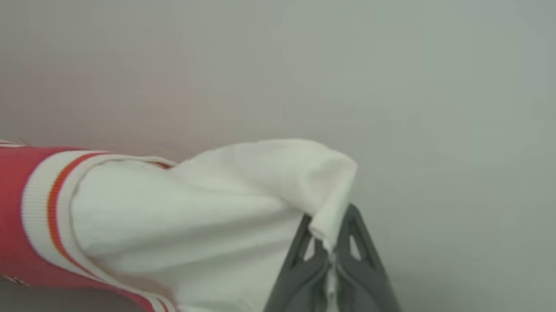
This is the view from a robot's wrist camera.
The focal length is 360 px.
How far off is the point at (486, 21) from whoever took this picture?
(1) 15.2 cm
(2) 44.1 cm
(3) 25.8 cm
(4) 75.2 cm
(3)
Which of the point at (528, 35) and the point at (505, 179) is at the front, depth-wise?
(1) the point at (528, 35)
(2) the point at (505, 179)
(1)
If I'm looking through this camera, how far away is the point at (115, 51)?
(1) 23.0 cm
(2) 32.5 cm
(2)
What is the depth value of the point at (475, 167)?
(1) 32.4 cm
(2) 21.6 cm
(1)
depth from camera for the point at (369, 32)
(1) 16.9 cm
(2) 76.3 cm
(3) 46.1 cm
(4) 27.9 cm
(4)
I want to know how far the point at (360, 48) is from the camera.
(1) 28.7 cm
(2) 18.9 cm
(1)
